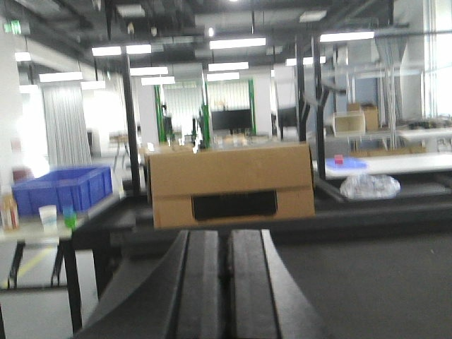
**Question:** Does the cardboard box at column 188, row 180 measure less than 0.11 meters from side to side? (yes/no)
**Answer:** No.

**Question:** If I'm looking through this camera, how far away is the blue bin at column 79, row 187?
**Answer:** The range from the camera to the blue bin at column 79, row 187 is 1.51 meters.

**Question:** If you measured the cardboard box at column 188, row 180 with a tape, what would you get along its longest side?
**Answer:** End to end, the cardboard box at column 188, row 180 spans about 0.45 meters.

